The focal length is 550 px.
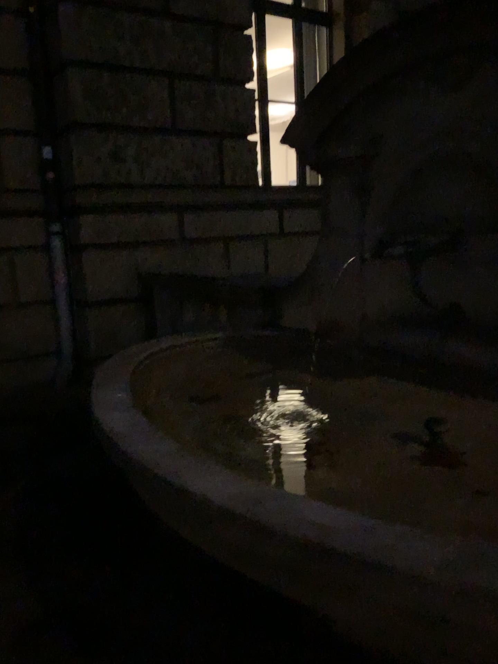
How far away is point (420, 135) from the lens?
2436mm

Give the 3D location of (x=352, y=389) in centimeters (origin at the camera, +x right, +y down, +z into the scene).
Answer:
(56, 34, 294)

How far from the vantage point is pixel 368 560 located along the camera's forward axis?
43.5 inches

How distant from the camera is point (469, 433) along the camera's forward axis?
2.54 m

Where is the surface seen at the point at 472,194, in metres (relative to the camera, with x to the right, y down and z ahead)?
(0.95, -0.55, 2.35)

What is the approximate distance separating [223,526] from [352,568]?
1.22 feet

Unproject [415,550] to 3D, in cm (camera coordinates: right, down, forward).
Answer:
(33, 45, 110)

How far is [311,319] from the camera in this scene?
316 cm

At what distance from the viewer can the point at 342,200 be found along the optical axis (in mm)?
2818

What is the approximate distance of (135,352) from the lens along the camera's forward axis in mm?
2920

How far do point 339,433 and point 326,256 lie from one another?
968mm

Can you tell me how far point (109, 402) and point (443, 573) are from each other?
1.35m

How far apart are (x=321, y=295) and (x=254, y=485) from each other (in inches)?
71.5

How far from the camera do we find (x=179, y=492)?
1531mm

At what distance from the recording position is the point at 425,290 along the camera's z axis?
2.59m

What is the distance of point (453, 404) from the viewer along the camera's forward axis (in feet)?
8.35

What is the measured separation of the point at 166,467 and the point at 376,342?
1561 mm
